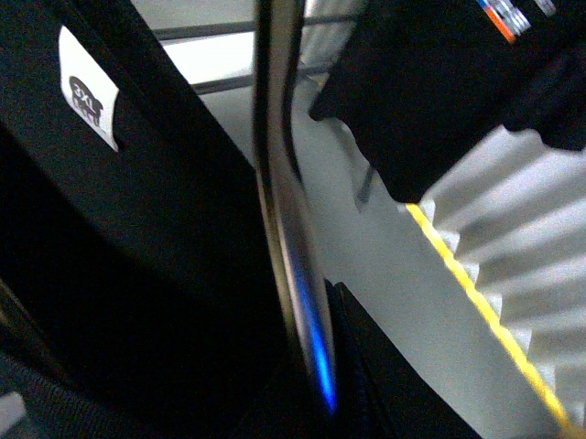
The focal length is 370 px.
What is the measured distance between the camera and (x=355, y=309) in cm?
8.6

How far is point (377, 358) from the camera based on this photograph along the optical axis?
7.2 centimetres

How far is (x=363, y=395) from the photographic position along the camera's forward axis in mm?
66

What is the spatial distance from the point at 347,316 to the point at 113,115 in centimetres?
9.4

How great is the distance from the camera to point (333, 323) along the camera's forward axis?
3.23 inches

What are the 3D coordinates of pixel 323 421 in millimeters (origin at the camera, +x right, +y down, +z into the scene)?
(5, 32, 60)

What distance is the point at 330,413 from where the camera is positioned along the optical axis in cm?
6.2

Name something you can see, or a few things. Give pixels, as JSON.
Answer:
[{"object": "blurred metal hook", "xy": [288, 209]}, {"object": "clothes", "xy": [138, 256]}]

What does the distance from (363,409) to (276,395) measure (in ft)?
0.052

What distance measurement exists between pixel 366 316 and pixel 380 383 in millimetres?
19

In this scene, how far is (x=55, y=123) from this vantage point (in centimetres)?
13.0

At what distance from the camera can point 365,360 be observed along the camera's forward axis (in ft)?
0.235

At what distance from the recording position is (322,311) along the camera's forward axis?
0.071 meters

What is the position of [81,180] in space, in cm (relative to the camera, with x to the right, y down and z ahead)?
(-7.8, -1.6, 13.4)

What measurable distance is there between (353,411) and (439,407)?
1.5 cm
